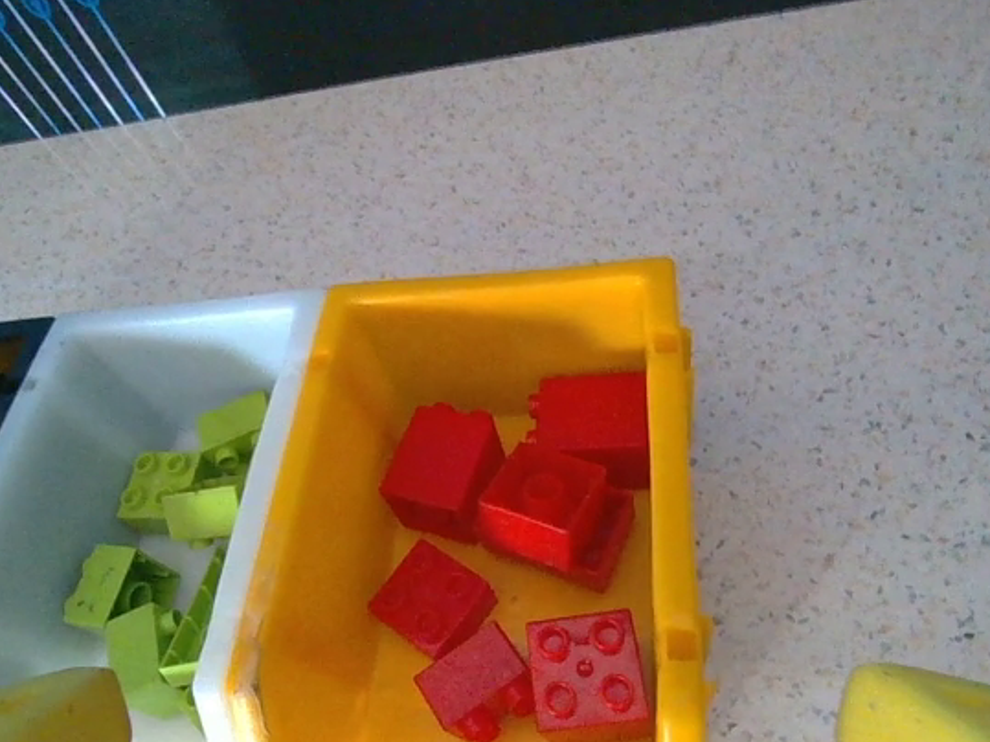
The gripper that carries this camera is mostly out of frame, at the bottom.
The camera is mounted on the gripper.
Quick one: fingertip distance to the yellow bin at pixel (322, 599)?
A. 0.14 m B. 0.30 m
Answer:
A
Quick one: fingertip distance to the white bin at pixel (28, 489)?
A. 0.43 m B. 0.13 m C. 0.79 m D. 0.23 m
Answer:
D
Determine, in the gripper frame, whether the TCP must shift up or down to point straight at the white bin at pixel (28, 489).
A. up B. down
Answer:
B
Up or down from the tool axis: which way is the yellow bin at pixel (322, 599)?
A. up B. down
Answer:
B
